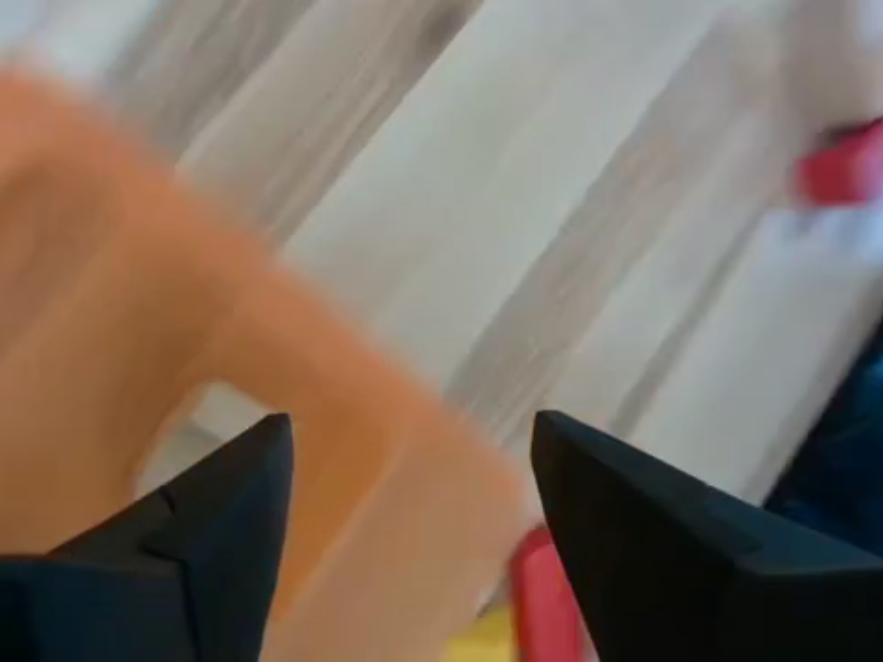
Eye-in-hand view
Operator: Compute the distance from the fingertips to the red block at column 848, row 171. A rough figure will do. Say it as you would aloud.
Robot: Twelve inches
